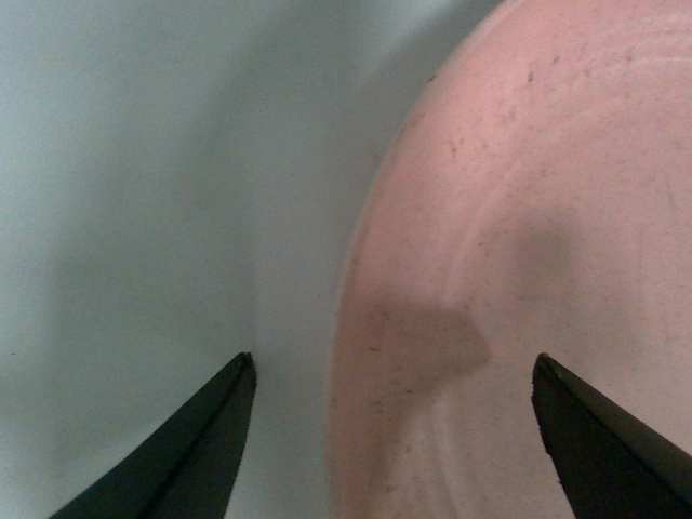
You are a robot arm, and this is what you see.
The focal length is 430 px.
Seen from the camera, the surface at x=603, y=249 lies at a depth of 11 cm.
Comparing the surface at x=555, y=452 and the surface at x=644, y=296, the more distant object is the surface at x=644, y=296.
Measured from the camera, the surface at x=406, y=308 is 10 cm away.
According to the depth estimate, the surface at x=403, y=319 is 10 cm from the camera.
